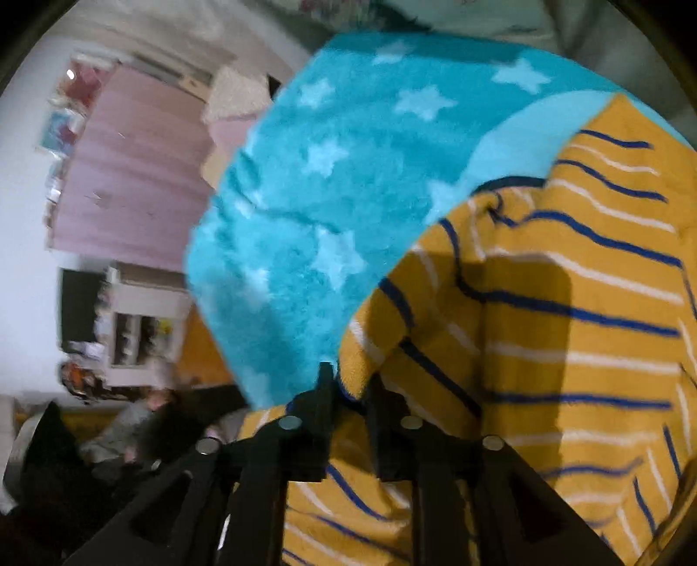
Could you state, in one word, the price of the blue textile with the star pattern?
Unknown
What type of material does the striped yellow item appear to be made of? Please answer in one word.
Fabric
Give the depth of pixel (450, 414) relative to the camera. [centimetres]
13.0
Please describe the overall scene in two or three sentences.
A black gripper is closed around a fold of mustard-yellow cloth with navy and white stripes, which lies on a bright blue textile patterned with pale stars. In the blurred background there is a pink piece of furniture against a pale wall, along with assorted household clutter. The camera view is tilted, so the room appears at an angle.
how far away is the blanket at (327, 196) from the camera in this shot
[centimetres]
23.8
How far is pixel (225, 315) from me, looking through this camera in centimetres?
30.3
